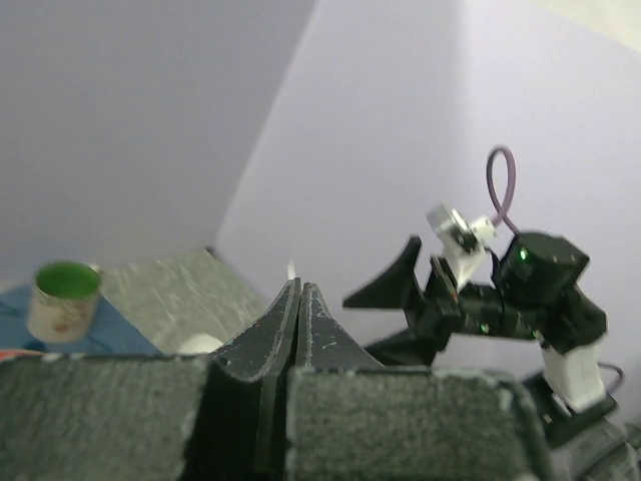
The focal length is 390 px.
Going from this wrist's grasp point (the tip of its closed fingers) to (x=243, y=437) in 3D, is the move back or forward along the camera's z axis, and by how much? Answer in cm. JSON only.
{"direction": "back", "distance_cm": 9.6}

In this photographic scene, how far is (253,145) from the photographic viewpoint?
41.22 inches

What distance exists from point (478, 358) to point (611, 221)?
1.216 ft

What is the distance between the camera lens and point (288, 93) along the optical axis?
3.212 ft

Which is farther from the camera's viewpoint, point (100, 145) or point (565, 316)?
point (100, 145)

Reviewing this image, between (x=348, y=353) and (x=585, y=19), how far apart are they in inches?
33.32

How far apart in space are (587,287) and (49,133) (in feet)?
3.237

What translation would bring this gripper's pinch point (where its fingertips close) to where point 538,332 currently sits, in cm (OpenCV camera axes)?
(24.1, 7.8, 26.8)

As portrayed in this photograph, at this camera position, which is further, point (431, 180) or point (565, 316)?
point (431, 180)

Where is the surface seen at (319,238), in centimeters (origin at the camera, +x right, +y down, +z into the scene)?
(0.2, -1.0, 99.7)

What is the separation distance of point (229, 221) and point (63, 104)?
22.08 inches

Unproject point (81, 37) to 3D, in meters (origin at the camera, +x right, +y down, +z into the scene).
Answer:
(-0.364, -0.315, 0.594)

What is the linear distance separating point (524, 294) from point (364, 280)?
22.40 inches

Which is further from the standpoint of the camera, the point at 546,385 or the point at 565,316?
the point at 546,385

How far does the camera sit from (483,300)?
403 mm

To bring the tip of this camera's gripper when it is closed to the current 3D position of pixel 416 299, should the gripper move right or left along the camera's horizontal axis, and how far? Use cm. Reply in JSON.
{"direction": "right", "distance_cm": 11.9}

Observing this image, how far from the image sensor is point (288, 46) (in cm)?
92.5

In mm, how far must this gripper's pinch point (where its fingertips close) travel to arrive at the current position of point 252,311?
906

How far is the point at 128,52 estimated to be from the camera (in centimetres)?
65.8

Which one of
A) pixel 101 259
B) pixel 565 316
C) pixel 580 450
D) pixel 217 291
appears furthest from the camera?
pixel 217 291

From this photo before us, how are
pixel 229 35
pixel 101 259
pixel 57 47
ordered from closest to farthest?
pixel 57 47
pixel 229 35
pixel 101 259

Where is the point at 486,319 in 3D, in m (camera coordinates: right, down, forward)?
(0.172, 0.078, 0.401)

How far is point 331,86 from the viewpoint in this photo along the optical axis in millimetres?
918

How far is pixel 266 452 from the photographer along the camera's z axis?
0.062 meters

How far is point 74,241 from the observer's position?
80.3 cm

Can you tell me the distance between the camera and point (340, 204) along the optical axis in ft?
3.130

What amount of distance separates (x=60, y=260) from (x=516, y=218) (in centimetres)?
92.8
